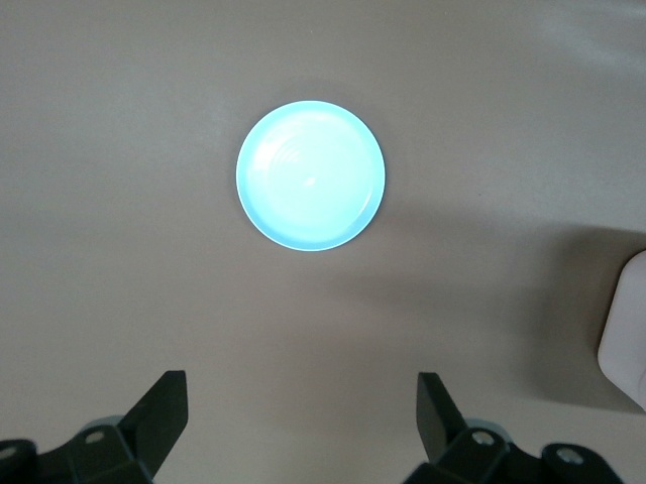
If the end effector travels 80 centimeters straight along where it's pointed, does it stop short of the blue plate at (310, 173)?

nope

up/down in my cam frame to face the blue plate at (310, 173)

up

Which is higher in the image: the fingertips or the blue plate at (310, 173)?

the blue plate at (310, 173)

